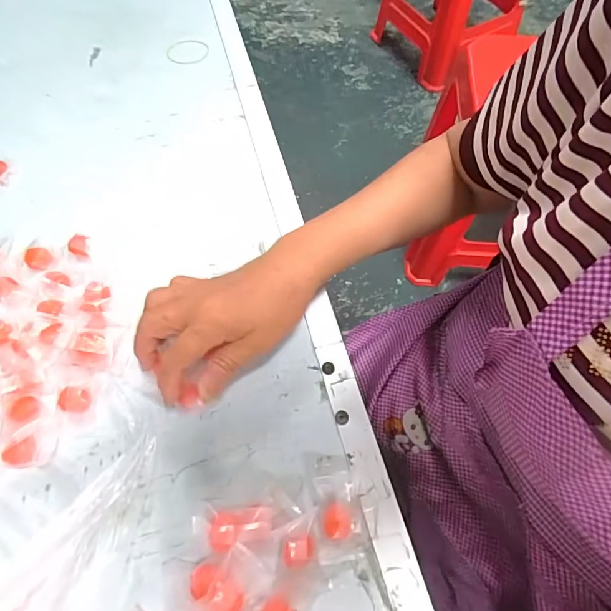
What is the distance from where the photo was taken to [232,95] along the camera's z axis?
47.2cm

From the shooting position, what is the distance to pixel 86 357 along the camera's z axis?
13.33 inches

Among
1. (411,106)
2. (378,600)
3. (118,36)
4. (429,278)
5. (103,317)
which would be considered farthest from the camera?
(411,106)

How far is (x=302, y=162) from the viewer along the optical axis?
1.244 meters

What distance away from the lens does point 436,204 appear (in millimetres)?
349

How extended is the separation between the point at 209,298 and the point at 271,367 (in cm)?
8.1

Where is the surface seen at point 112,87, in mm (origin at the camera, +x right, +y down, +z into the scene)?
(-227, -259, 488)

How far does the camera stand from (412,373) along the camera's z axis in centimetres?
40.1

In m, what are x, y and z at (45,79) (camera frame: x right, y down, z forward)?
(-0.308, -0.271, 0.497)

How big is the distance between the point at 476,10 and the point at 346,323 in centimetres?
146.6

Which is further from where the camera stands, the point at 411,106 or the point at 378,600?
the point at 411,106

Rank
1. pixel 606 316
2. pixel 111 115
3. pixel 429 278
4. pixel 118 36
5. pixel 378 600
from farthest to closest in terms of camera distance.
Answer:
1. pixel 429 278
2. pixel 118 36
3. pixel 111 115
4. pixel 378 600
5. pixel 606 316

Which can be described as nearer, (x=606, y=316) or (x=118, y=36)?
(x=606, y=316)

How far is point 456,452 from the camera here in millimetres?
362

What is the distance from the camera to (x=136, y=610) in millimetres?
291

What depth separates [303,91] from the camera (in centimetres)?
141.2

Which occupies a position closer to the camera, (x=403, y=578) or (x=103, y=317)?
(x=403, y=578)

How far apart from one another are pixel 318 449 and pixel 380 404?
0.312 feet

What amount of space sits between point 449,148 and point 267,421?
28.2 cm

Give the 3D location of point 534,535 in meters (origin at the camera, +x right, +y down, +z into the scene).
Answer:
(0.162, 0.160, 0.302)

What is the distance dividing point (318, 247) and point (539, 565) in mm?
274

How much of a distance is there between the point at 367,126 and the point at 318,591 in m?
1.297

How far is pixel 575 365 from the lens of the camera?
20.9cm
